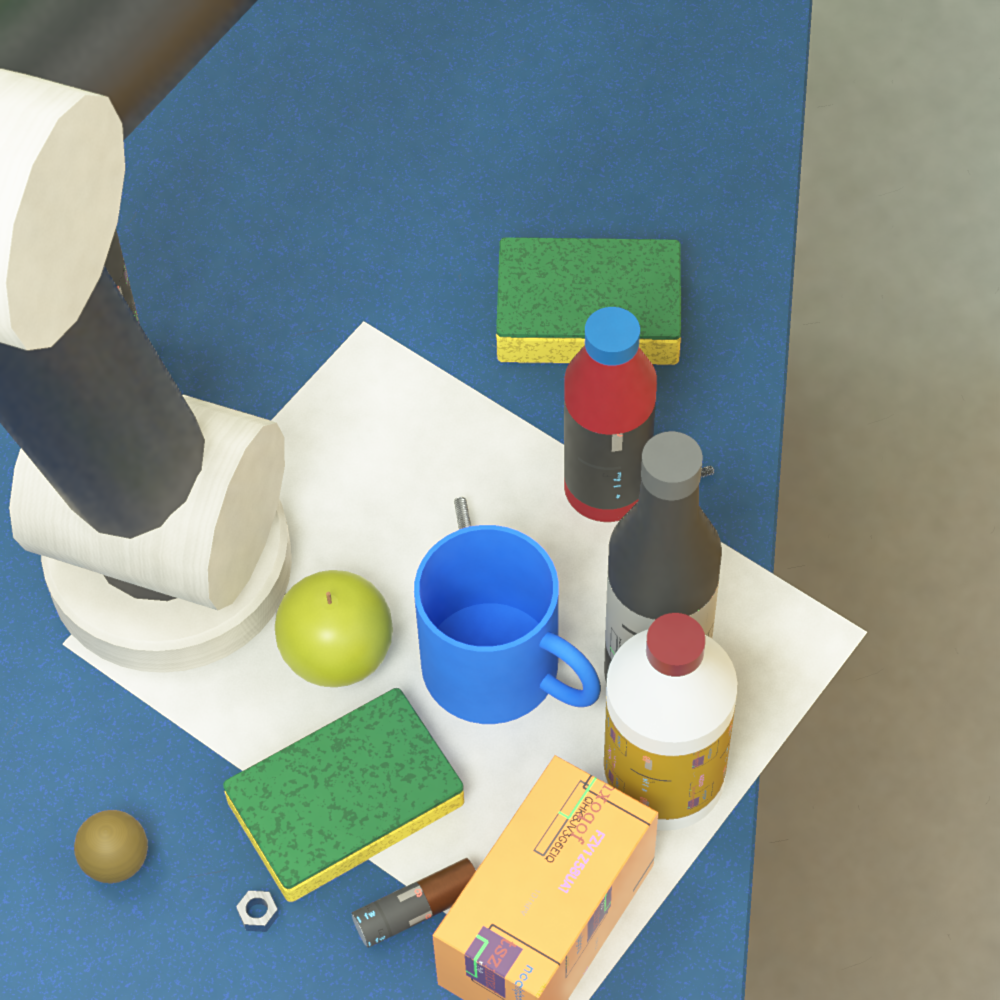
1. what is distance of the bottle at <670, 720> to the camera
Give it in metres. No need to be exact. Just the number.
1.3
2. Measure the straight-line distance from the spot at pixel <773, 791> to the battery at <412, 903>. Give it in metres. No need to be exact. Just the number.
1.0
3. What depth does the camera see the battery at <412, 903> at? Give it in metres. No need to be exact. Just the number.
1.4
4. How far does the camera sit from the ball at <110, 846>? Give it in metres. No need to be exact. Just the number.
1.4
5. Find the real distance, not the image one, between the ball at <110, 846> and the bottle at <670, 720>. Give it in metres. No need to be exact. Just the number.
0.3
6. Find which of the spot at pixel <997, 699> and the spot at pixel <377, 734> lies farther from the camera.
spot at pixel <997, 699>
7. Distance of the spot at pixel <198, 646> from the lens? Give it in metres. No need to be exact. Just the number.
1.4
